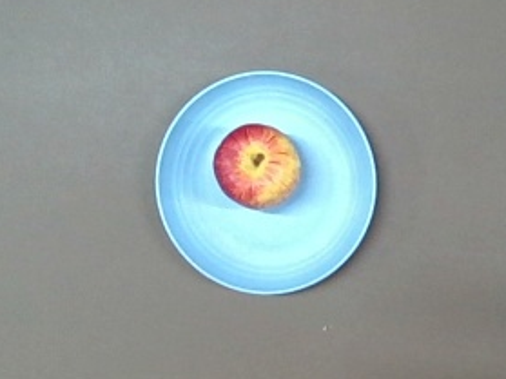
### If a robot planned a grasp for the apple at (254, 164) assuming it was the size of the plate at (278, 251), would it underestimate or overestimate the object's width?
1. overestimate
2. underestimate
1.

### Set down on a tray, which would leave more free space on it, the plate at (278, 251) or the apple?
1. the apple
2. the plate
1.

